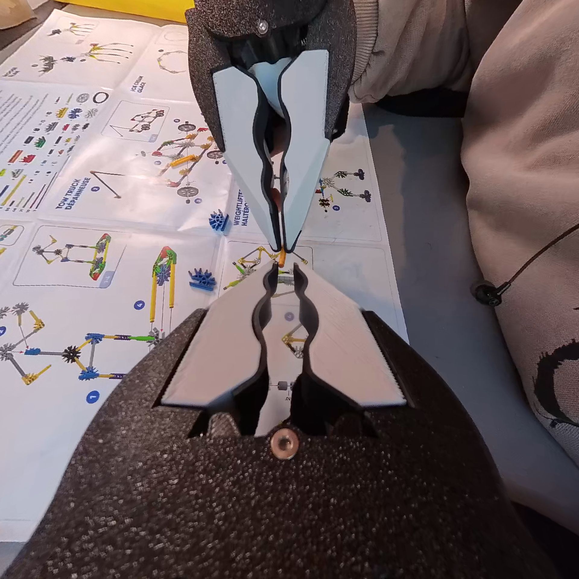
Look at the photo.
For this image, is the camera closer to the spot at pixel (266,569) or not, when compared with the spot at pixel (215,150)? Yes.
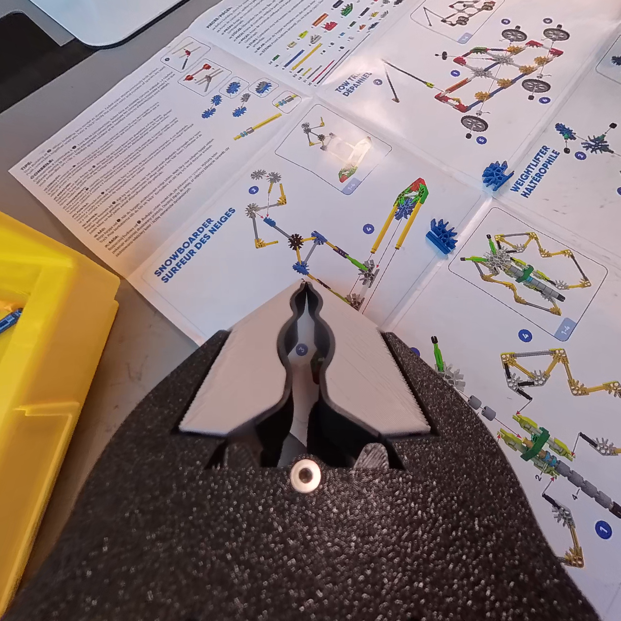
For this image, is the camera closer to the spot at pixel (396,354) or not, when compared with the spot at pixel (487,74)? Yes.
